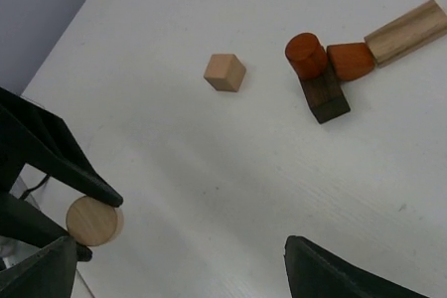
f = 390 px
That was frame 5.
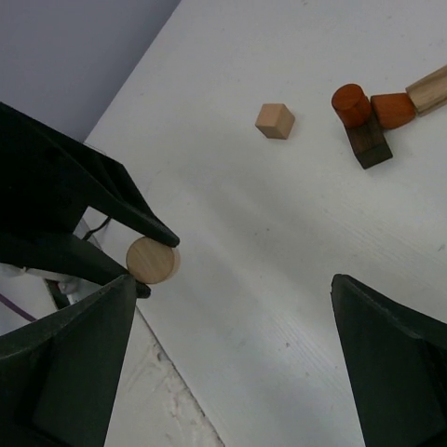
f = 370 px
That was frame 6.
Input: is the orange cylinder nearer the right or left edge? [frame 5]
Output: right
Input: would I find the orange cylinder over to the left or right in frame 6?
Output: right
